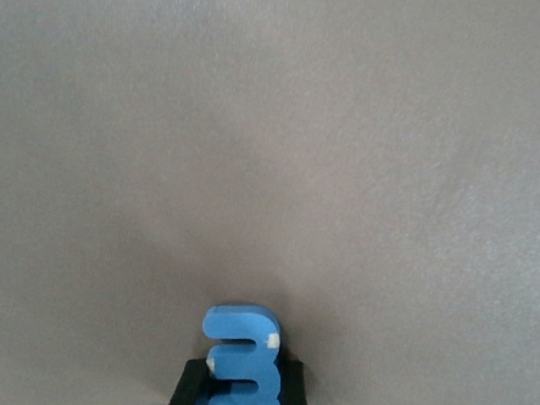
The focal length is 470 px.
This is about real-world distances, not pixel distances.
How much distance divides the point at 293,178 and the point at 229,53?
41 mm

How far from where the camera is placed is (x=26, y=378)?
0.513ft

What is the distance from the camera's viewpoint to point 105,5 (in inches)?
5.59

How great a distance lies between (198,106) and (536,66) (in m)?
0.10

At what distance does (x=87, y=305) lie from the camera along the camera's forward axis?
152 millimetres

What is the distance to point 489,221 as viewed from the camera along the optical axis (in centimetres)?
14.1

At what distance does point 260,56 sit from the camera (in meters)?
0.14

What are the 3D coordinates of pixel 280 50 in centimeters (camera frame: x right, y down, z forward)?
(0.3, -4.4, 14.0)

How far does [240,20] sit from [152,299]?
90 mm

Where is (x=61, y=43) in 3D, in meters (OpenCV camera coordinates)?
(-0.062, -0.048, 0.144)

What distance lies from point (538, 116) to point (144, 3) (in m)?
0.12

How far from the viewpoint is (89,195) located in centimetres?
14.8

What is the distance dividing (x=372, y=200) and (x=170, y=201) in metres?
0.06

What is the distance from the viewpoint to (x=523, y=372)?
146 millimetres

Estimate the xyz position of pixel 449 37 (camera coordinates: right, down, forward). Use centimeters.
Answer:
(5.1, -4.7, 13.7)

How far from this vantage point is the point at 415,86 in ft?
0.46

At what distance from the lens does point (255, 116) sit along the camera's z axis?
14.2cm

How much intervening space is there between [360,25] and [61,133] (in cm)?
9.5
